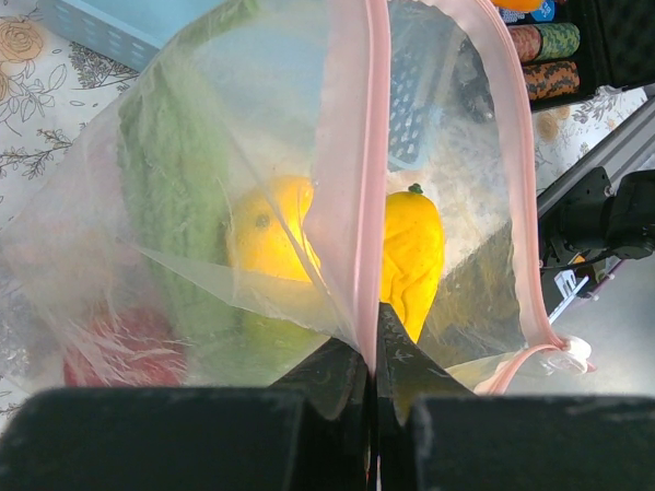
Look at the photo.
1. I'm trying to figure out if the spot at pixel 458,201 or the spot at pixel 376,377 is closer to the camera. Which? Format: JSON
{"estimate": "spot at pixel 376,377"}
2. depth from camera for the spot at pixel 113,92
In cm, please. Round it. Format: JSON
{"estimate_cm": 37}
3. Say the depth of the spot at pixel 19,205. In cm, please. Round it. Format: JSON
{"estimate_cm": 35}
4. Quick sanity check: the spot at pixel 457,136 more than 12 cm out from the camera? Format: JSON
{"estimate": true}
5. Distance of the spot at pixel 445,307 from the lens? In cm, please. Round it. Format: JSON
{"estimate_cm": 22}
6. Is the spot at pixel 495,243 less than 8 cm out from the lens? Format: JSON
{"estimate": false}
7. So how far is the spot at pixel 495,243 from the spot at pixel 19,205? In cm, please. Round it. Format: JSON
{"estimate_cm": 32}
